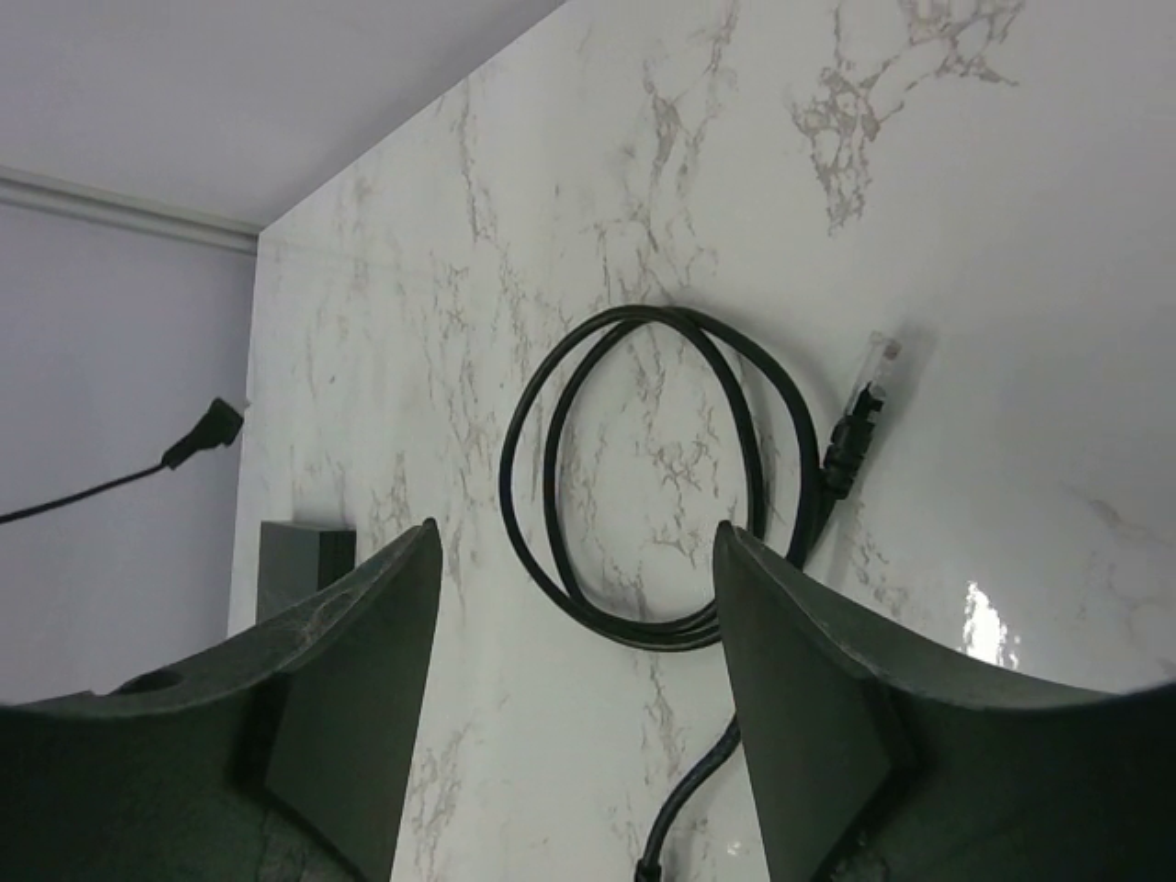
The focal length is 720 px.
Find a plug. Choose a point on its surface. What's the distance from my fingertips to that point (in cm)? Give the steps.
Where the fingertips would meet: at (575, 543), depth ≈ 14.9 cm
Plug: at (851, 440), depth ≈ 19.4 cm
Forward = object depth − fingertip depth = 19.4 − 14.9 = 4.5 cm
Right of the fingertips ≈ 7.4 cm
Down from the fingertips ≈ -2.1 cm
Distance = √(forward² + right² + down²) = √(4.5² + 7.4² + (-2.1)²) = 8.9 cm
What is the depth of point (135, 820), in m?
0.054
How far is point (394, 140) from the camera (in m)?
0.494
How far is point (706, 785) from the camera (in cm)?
23.7
